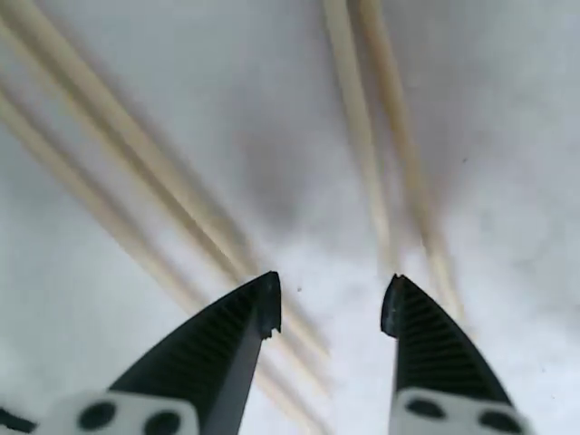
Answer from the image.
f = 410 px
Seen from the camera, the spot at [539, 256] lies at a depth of 13.1 cm.
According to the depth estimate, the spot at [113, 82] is 11.0 cm from the camera.
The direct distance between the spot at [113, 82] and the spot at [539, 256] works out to 13.7 cm.
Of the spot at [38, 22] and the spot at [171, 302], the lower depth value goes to the spot at [38, 22].
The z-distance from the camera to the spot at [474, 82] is 10.8 cm.
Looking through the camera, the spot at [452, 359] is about 8.8 cm away.
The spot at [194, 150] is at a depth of 11.8 cm.
